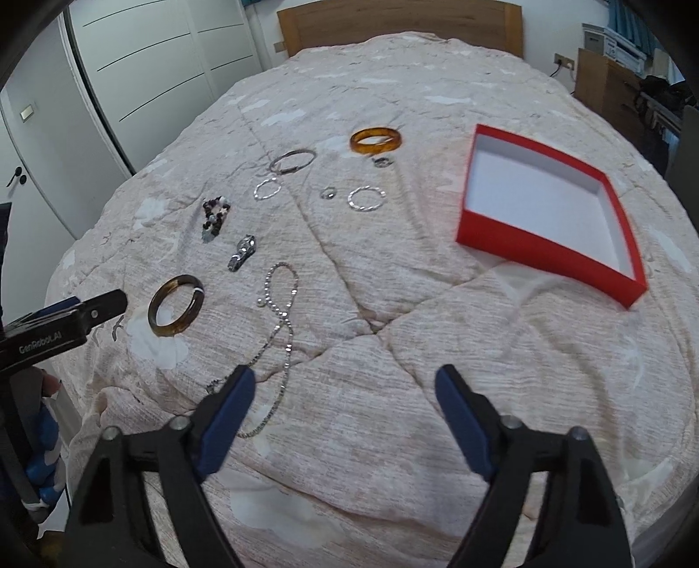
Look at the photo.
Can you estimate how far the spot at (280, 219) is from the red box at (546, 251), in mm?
260 millimeters
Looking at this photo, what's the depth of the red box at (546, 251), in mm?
166 millimeters
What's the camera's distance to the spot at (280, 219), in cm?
27.9 centimeters
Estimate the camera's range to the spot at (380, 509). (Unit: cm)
12.1 centimeters
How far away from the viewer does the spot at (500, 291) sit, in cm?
18.2 centimeters
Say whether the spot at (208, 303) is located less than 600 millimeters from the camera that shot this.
yes
